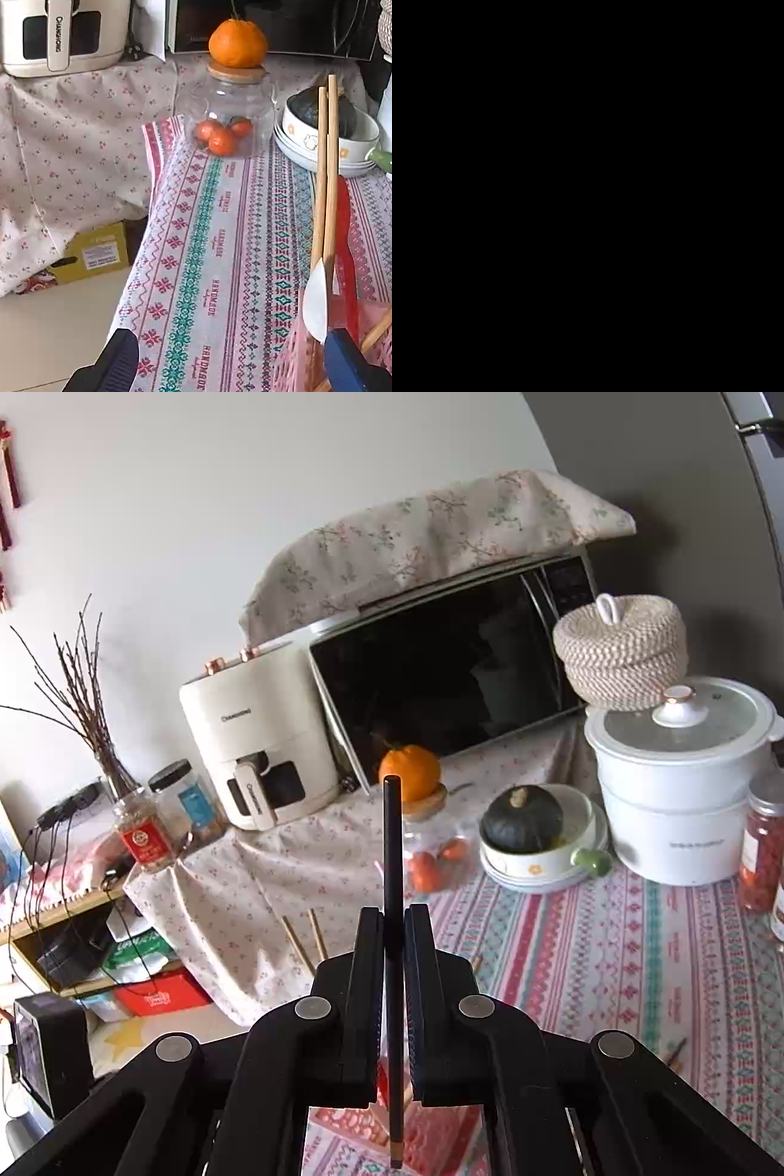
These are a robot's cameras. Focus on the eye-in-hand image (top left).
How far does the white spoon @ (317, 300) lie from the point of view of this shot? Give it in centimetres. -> ~17.1 centimetres.
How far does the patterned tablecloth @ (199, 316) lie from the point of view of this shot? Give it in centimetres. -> ~29.8 centimetres.
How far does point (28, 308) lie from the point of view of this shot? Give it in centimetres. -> ~63.8 centimetres.
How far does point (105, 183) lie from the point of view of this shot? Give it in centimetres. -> ~67.8 centimetres.
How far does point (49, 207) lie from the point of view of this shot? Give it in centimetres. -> ~61.1 centimetres.
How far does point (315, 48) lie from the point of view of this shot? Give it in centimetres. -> ~62.3 centimetres.
